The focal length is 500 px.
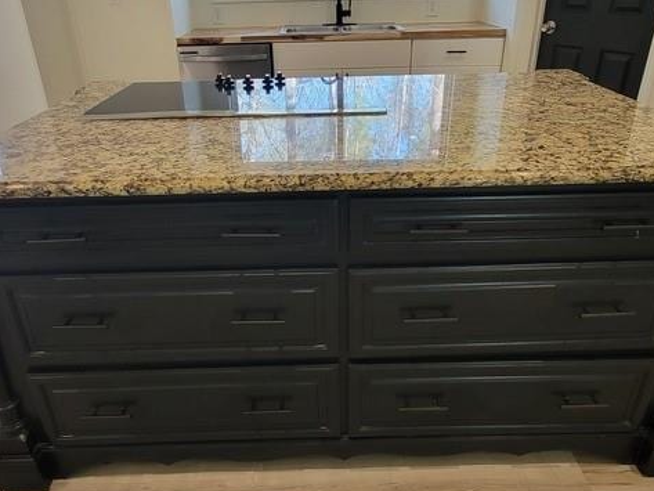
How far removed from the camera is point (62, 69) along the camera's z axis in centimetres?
346

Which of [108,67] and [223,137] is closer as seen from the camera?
[223,137]

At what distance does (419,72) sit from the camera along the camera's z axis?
3.42 meters

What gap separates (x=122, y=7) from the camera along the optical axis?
3.29 m

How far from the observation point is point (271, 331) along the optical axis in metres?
1.27

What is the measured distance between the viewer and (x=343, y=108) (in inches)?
57.5

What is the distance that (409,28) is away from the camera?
365 centimetres

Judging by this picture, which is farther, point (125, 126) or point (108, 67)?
point (108, 67)

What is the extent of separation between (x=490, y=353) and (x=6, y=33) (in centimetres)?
377

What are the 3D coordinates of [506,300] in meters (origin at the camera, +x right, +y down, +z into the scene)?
(0.44, 0.14, 1.24)

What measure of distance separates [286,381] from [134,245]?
0.53 metres

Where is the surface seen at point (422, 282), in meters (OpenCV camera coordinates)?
(0.23, 0.09, 1.21)

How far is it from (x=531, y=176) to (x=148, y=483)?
1361 millimetres

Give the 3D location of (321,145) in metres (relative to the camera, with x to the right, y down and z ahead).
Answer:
(-0.01, -0.24, 1.18)

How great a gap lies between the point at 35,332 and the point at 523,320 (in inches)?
48.2

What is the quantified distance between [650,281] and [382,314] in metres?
0.66

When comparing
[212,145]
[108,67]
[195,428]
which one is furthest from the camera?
[108,67]

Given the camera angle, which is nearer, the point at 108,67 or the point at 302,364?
the point at 302,364

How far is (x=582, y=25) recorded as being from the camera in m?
3.01

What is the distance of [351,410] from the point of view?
1408 mm

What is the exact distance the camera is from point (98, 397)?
1.36m

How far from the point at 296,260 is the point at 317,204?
16 cm

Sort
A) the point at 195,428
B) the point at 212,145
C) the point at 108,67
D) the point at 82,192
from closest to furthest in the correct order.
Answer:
the point at 82,192 < the point at 212,145 < the point at 195,428 < the point at 108,67
